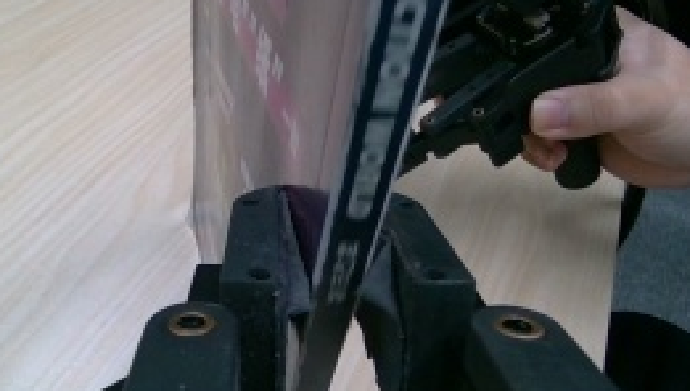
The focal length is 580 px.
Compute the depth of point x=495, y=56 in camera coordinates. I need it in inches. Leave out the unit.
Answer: 11.2
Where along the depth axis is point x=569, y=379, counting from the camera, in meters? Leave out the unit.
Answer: 0.064
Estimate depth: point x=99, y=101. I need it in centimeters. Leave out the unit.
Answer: 38.8
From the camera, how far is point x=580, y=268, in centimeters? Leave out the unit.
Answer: 34.8
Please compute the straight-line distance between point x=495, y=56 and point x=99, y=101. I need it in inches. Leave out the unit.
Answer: 10.4
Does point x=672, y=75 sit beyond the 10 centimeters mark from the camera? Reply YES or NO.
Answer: YES
